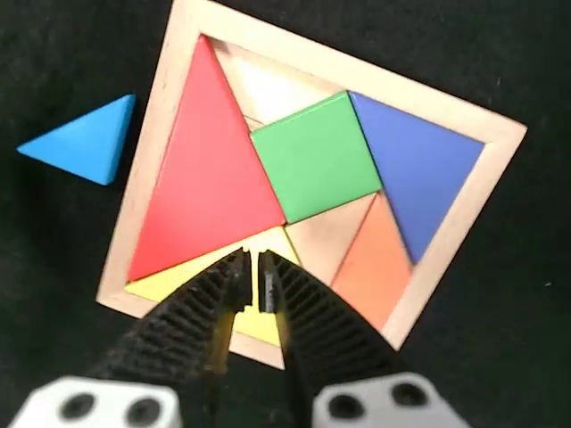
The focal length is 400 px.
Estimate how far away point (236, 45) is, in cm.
13.2
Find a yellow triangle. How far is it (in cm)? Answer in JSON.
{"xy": [155, 287], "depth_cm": 16.1}
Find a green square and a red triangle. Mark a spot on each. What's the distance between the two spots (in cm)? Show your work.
Green square: at (314, 155), depth ≈ 14.2 cm
Red triangle: at (212, 200), depth ≈ 14.7 cm
Difference in the image plane ≈ 4.0 cm
Depth difference = 14.7 − 14.2 = 0.5 cm
Total distance = √(difference in the image plane² + depth difference²) = √(4.0² + 0.5²) = 4.0 cm
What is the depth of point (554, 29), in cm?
12.8
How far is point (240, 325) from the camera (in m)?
0.17
